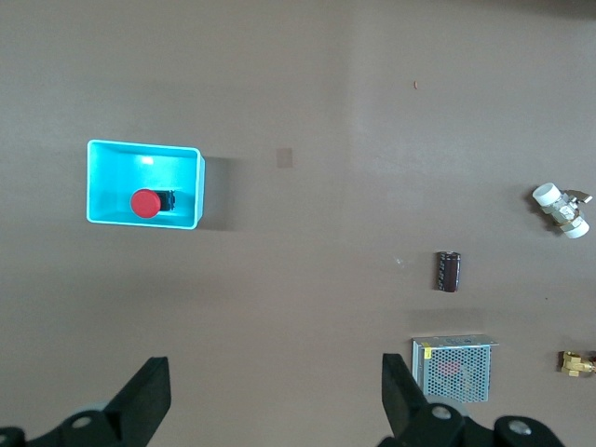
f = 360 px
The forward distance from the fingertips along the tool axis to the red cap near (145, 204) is 31.5 centimeters.
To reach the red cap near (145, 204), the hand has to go left.
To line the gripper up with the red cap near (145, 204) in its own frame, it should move 19.4 centimeters to the left and 6.5 centimeters up.
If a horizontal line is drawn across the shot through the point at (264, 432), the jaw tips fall above it.
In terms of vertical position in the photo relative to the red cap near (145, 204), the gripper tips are further down.
